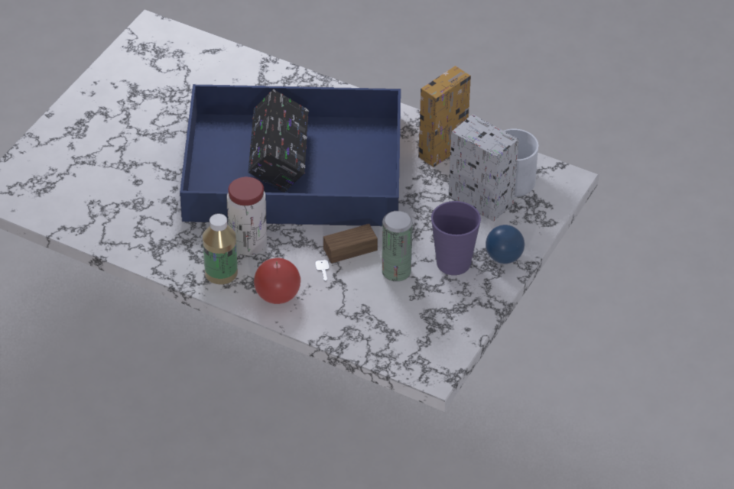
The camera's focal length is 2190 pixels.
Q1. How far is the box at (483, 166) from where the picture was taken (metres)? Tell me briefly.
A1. 3.98 m from the camera.

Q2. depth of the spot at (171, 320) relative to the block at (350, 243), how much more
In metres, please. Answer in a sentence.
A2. The spot at (171, 320) is 0.92 m farther back.

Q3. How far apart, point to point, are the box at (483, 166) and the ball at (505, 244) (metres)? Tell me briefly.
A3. About 0.15 m.

